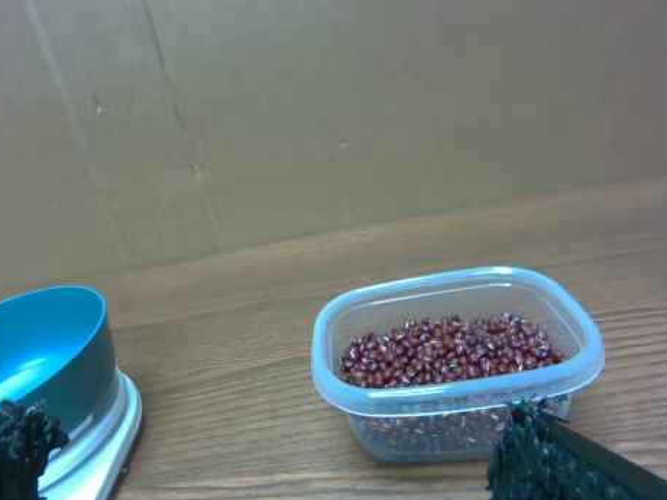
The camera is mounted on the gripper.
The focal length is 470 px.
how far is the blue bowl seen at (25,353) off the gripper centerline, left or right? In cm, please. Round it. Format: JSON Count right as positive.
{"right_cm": -22}
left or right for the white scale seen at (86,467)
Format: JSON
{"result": "left"}
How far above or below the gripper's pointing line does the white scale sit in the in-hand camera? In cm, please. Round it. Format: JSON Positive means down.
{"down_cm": 19}
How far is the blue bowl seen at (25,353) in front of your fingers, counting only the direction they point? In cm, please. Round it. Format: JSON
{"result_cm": 26}
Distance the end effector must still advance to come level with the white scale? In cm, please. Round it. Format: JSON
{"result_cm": 15}
